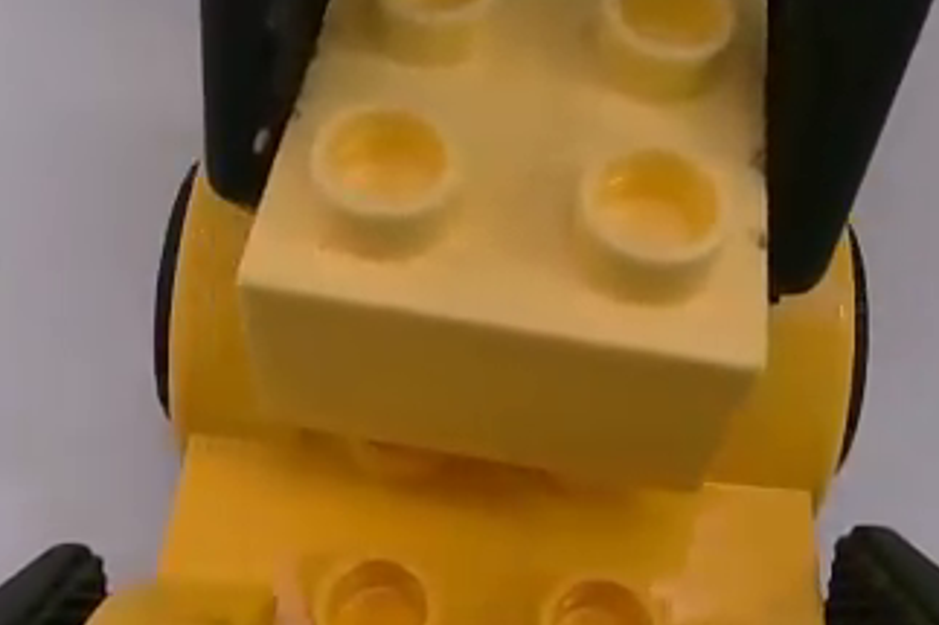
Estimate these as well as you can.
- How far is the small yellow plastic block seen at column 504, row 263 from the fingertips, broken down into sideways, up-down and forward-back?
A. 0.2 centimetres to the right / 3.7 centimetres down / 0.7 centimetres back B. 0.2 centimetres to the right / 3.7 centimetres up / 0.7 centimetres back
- B. 0.2 centimetres to the right / 3.7 centimetres up / 0.7 centimetres back
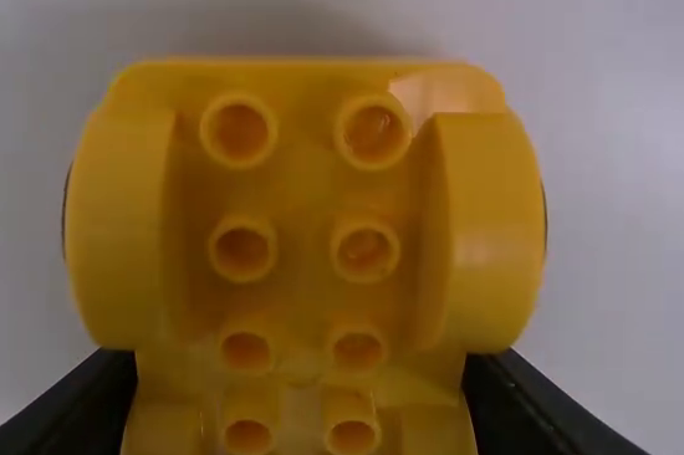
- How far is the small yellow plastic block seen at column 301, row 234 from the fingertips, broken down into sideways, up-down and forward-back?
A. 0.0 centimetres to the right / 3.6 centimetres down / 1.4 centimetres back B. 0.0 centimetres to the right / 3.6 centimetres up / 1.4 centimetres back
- B. 0.0 centimetres to the right / 3.6 centimetres up / 1.4 centimetres back
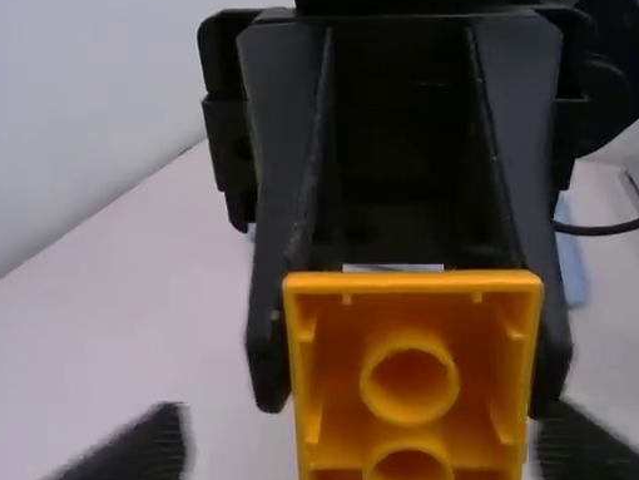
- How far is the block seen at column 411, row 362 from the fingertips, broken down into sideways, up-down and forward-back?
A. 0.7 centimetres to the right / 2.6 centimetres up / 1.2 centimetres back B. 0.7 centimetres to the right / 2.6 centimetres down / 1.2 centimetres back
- A. 0.7 centimetres to the right / 2.6 centimetres up / 1.2 centimetres back
